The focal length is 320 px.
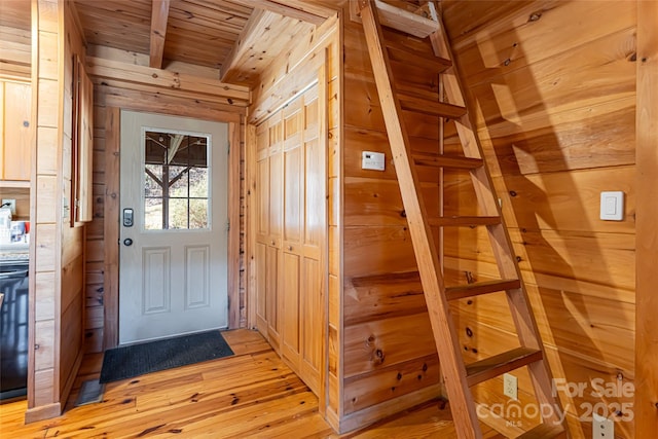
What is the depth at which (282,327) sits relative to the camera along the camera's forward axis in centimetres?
260

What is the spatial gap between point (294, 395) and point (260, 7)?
2.29m

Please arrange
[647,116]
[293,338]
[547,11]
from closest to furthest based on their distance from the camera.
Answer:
[647,116] → [547,11] → [293,338]

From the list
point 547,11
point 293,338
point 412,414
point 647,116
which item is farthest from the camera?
point 293,338

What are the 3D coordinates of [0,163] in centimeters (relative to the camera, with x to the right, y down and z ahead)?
(-228, -39, 224)

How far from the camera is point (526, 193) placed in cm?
165

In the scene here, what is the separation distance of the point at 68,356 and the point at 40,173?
1.19m

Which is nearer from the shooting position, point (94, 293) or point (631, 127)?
point (631, 127)

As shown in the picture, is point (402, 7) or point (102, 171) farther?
point (102, 171)

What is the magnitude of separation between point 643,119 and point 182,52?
3.09 metres

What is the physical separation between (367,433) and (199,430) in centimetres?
90

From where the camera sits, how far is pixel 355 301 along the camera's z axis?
1.77 metres

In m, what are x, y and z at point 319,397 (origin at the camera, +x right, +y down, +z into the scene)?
(-0.06, 1.07, 1.95)

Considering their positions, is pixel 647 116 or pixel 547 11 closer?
pixel 647 116

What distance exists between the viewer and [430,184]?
205 cm

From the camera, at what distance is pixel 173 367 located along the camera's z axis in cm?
245

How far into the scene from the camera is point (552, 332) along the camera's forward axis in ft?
5.07

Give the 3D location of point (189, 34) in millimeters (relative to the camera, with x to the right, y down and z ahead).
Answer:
(-1074, -1426, 2486)

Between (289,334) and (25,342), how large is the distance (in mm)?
1637

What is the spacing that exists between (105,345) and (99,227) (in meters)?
0.99

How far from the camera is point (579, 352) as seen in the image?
145 cm

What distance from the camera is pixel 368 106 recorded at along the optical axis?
1.83 m

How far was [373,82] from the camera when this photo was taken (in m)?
1.85
